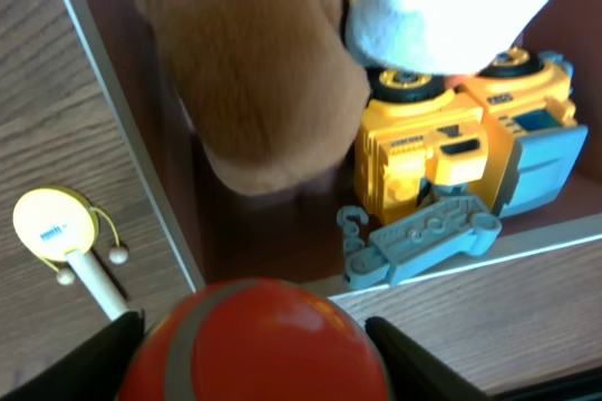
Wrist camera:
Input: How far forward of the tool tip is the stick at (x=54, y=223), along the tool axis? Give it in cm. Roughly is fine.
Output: 12 cm
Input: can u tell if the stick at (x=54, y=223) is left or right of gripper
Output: Left
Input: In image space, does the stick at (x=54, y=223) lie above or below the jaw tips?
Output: Above
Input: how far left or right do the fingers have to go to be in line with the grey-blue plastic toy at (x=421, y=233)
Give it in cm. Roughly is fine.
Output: Right 6 cm
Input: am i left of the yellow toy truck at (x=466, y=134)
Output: Yes
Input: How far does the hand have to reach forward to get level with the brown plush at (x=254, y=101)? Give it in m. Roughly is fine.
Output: 0.06 m
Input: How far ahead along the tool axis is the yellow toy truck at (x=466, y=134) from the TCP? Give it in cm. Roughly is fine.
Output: 7 cm
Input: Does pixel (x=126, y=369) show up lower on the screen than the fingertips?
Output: Yes
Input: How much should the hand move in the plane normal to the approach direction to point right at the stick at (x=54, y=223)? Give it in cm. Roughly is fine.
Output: Left 12 cm / down 4 cm
